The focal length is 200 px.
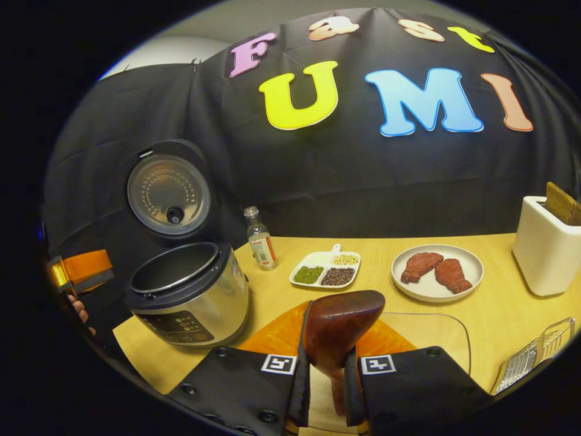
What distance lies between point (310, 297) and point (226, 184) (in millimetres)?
639

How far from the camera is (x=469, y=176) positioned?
14.99 inches

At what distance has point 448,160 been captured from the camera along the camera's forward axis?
0.405 meters

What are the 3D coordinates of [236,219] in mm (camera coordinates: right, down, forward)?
(-246, 7, 854)

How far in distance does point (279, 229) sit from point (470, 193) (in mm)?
702

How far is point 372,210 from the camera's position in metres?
0.573

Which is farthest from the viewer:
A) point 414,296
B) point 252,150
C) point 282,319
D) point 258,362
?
point 252,150

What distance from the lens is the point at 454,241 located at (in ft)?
1.359

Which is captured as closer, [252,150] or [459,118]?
[459,118]

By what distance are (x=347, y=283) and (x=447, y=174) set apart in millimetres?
460

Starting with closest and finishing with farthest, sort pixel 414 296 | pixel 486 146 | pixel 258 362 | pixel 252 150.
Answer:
1. pixel 258 362
2. pixel 414 296
3. pixel 486 146
4. pixel 252 150

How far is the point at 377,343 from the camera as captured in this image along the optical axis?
77 mm

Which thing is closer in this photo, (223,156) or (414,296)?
(414,296)

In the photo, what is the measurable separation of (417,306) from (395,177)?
16.51 inches

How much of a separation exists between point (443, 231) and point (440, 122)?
1.299 feet

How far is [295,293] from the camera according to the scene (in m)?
0.404

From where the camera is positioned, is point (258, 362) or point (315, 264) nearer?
point (258, 362)

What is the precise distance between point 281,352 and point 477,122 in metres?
0.734

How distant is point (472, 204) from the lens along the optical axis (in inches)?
15.65

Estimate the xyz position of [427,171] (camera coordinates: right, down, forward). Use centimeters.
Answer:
(39.2, -16.1, 45.0)

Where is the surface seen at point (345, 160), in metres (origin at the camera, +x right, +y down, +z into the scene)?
(0.164, -0.204, 0.563)

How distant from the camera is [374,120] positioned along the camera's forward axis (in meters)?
0.479

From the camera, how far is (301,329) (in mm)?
100
